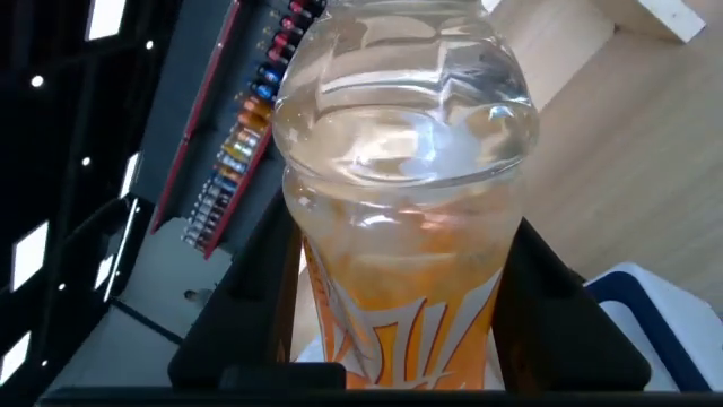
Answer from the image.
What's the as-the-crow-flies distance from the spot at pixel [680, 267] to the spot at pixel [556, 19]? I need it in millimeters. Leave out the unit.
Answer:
269
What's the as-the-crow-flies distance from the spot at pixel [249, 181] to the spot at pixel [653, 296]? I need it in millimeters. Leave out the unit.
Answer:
1911
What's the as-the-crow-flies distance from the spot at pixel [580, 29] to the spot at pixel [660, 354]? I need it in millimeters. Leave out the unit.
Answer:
341
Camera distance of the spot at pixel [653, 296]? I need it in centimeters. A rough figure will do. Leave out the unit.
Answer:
17
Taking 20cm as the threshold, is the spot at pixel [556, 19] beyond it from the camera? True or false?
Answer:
true
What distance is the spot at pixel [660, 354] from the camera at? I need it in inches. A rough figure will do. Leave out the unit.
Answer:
6
